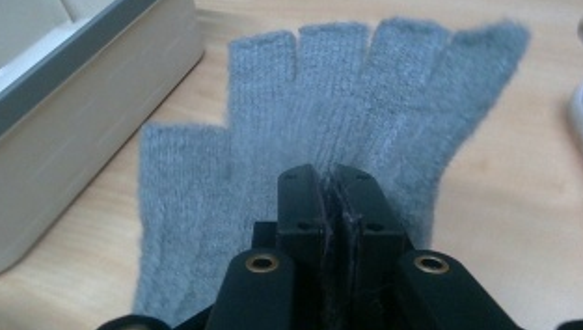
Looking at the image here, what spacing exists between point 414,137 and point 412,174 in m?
0.011

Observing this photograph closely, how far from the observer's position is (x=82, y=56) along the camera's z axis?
0.226 meters

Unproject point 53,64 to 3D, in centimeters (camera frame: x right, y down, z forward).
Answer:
(-12.5, -5.3, 21.1)

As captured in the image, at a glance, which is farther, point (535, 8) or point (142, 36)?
point (535, 8)

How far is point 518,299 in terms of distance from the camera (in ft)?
0.642

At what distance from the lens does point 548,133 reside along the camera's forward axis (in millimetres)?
261

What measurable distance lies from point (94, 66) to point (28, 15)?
201mm

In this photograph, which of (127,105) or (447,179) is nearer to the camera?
(447,179)

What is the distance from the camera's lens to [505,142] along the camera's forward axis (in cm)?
26.0

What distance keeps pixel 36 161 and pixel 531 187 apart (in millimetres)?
283

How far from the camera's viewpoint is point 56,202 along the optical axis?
0.245 metres

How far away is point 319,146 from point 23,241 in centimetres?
20.8

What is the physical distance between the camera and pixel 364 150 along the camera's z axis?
11.0 cm

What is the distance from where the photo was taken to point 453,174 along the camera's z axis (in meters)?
0.247

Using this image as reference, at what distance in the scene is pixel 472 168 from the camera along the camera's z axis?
0.249m

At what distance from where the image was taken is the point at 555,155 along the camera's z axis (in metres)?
0.249

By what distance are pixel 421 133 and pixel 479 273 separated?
129 mm

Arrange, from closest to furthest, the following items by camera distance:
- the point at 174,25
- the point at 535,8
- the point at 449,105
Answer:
the point at 449,105 < the point at 174,25 < the point at 535,8

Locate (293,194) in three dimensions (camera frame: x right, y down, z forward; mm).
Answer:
(0, 7, 91)

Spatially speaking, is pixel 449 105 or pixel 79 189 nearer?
pixel 449 105

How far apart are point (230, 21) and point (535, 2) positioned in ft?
0.880

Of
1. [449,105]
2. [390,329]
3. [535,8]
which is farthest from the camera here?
[535,8]

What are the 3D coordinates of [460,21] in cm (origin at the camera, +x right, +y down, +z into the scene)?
(14.3, -12.1, 35.0)
